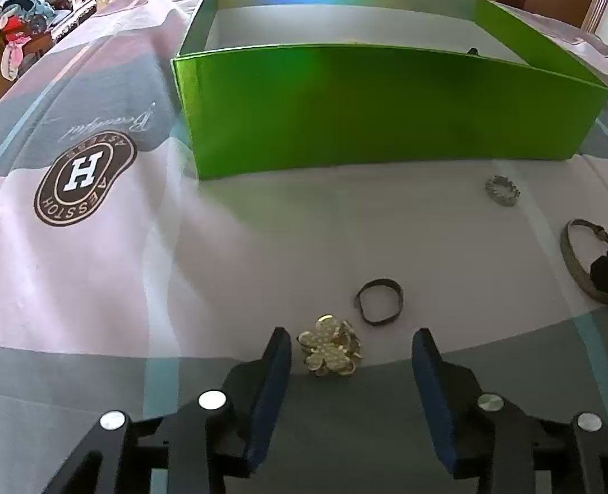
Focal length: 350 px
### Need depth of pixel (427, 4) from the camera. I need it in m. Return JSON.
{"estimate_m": 0.277}

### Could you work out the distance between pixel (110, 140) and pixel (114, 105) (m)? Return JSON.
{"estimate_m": 0.054}

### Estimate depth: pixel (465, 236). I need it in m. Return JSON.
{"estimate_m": 0.164}

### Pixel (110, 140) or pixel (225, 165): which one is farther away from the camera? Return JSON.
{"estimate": "pixel (110, 140)"}

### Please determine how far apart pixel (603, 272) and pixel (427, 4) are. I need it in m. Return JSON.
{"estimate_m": 0.309}

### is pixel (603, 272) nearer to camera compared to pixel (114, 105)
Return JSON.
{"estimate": true}

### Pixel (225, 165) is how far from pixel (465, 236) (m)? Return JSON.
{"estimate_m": 0.131}

